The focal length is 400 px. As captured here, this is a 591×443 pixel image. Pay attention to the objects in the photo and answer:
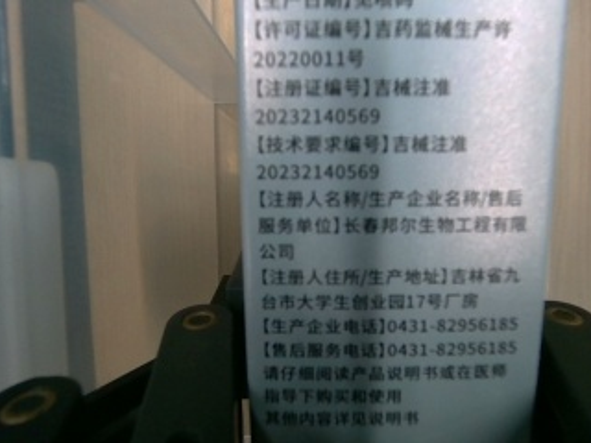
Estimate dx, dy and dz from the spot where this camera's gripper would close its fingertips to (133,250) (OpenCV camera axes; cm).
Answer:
(-7.5, 0.4, 3.7)

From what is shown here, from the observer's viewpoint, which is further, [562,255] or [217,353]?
[562,255]

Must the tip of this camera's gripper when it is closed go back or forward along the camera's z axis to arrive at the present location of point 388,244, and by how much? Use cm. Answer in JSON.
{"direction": "back", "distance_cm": 5.3}

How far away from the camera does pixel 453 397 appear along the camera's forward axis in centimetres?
6.1

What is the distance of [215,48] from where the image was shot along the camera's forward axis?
0.466 feet

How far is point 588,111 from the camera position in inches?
5.22

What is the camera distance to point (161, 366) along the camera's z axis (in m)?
0.07

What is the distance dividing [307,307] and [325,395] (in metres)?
0.01

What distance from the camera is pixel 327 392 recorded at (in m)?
0.06

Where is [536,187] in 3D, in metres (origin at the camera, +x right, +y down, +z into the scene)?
(0.035, -0.005, 0.056)

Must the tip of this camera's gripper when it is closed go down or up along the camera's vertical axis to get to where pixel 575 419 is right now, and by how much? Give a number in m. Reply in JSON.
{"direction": "down", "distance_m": 0.021}

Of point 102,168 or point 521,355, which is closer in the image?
point 521,355

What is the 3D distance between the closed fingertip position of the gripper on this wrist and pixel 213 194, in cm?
5.9

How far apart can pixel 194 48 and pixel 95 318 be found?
104 millimetres

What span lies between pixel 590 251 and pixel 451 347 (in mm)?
112

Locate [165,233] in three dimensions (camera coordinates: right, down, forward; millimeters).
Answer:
(-46, 4, 148)

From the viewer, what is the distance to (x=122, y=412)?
7.0 cm

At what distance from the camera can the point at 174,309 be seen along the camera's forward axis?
15.1cm

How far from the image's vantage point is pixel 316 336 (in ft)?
0.20

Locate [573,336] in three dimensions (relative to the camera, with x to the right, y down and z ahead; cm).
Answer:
(4.8, 2.0, 6.5)

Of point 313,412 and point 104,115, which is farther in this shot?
point 104,115

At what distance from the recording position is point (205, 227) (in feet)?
0.48

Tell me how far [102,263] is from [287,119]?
120mm

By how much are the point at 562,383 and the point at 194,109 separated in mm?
131

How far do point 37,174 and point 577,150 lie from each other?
7.60 inches
